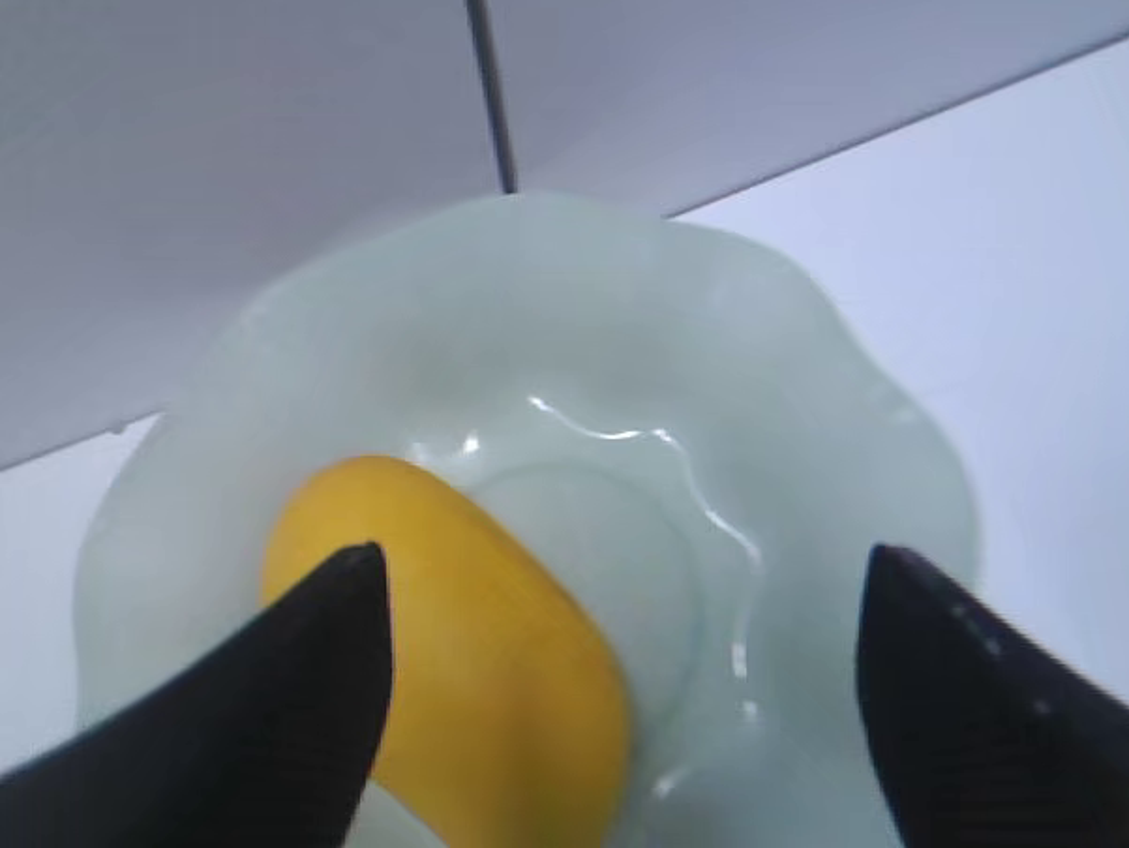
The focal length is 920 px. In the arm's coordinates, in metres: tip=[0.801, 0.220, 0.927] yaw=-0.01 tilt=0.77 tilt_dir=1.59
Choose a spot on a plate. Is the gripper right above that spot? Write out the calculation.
Plate: at (644, 389)
Going straight down, the gripper lands at: (627, 697)
Offset right in the image ≈ 0.005 m
Offset up in the image ≈ 0.089 m
Image right, in the arm's axes = (cos(yaw), sin(yaw)) = (cos(-0.01), sin(-0.01)) = (1.000, -0.010)
Image up, in the arm's axes = (-sin(yaw), cos(yaw)) = (0.010, 1.000)
Move = offset right × image right + offset up × image up = 0.005 × (1.000, -0.010) + 0.089 × (0.010, 1.000) = (0.006, 0.089) m
Target = tip + move = (0.801, 0.220) + (0.006, 0.089) = (0.807, 0.309) m
Distance to move = √(0.006² + 0.089²) = 0.089 m
Lined up (within 0.02 m)? 0.089 ≥ 0.02, so no
